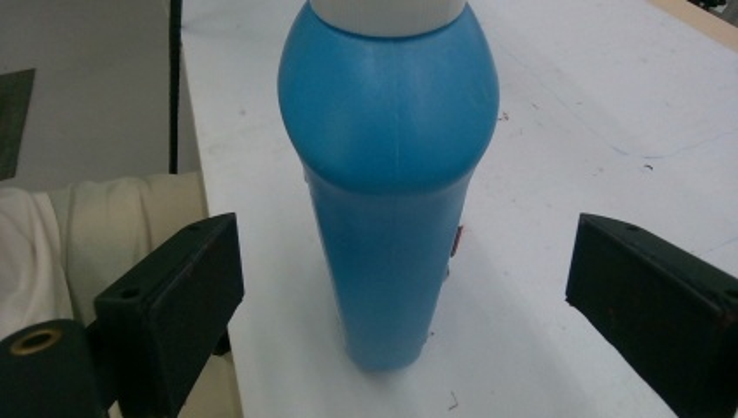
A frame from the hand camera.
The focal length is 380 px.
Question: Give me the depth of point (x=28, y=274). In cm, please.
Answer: Around 31.7 cm.

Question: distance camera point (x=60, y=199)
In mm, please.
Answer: Around 385 mm.

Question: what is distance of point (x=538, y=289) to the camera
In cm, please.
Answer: Around 22.6 cm.

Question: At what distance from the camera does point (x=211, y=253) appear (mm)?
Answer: Around 81 mm.

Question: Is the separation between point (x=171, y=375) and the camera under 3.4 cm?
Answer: No.

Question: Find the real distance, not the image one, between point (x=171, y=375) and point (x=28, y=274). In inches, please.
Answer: Around 14.1 in.

